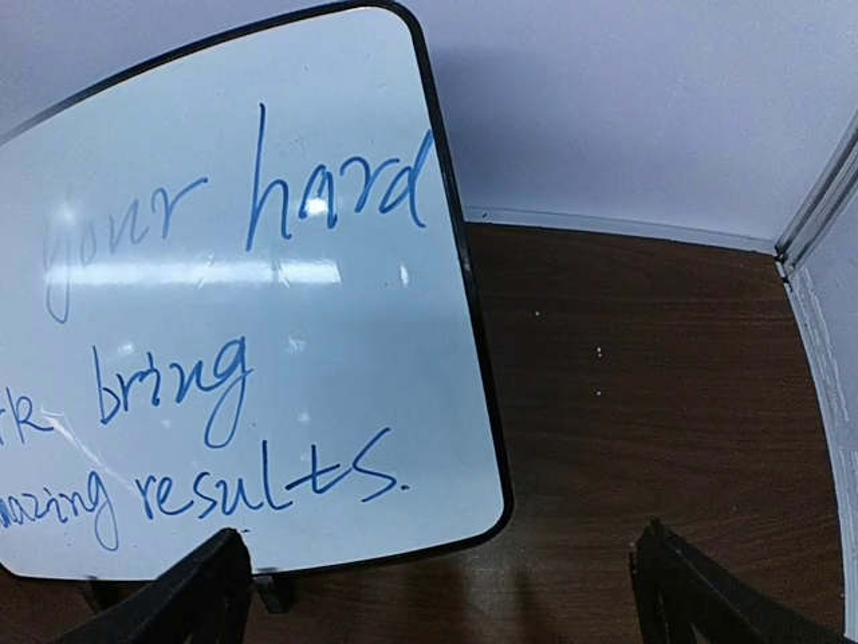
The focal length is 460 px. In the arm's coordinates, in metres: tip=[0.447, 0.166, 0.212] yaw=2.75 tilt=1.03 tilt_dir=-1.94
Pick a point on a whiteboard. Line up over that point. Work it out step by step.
Whiteboard: at (243, 345)
Where the gripper would land: (458, 585)
Gap right in the picture: about -0.098 m
Gap up in the picture: about 0.100 m
Picture right, in the arm's axes = (cos(yaw), sin(yaw)) = (cos(2.75), sin(2.75)) = (-0.924, 0.382)
Picture up, in the arm's axes = (-sin(yaw), cos(yaw)) = (-0.382, -0.924)
Move = gap right * picture right + gap up * picture up = -0.098 * (-0.924, 0.382) + 0.100 * (-0.382, -0.924) = (0.052, -0.130) m
New position = tip + move = (0.447, 0.166) + (0.052, -0.130) = (0.499, 0.036) m
Length of the move = sqrt(0.052^2 + (-0.130)^2) = 0.140 m
Lined up already (within 0.02 m)? 0.140 >= 0.02, so no
